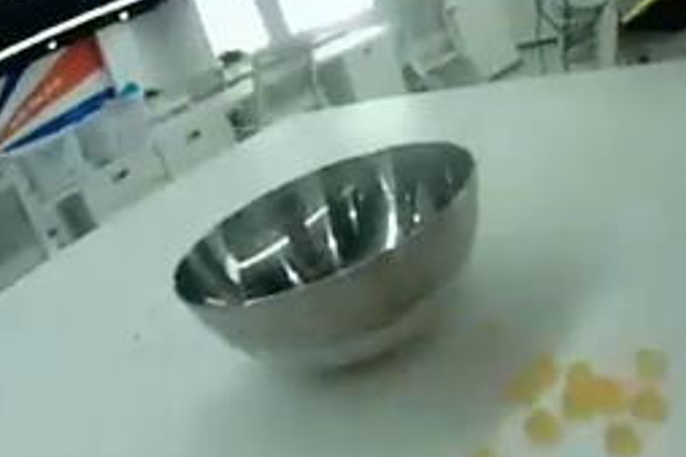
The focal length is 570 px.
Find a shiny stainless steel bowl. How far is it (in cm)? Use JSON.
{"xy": [328, 293], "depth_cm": 26.6}
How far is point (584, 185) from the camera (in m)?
0.469
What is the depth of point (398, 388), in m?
0.312
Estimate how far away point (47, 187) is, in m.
2.041
